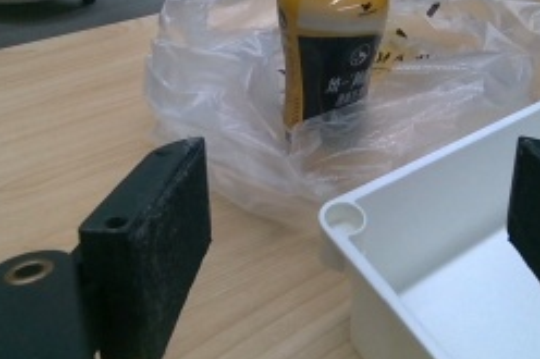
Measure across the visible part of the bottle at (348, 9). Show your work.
Actual size ~ 5.6 cm
Edges: (277, 13), (388, 7)
Size in the image = sqrt((388 - 277)**2 + (13 - 7)**2) = 111 px
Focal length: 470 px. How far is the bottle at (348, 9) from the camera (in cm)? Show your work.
Distance from the camera = focal length * actual size / size in the image = 470 * 5.6 / 111 = 23.7 cm
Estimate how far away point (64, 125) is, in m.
0.344
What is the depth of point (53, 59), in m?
0.408
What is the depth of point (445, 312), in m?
0.243
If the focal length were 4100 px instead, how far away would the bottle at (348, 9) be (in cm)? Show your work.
Distance from the camera = focal length * actual size / size in the image = 4100 * 5.6 / 111 = 206.8 cm
